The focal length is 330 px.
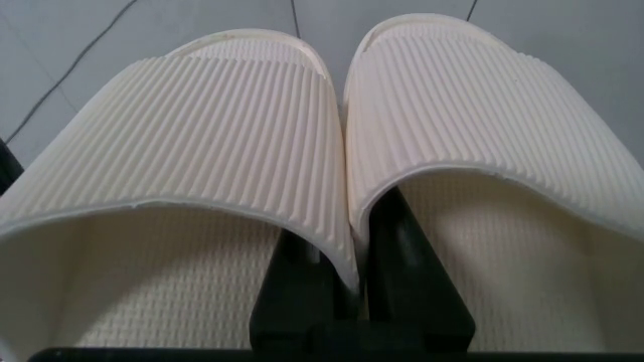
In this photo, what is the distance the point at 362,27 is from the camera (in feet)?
1.396
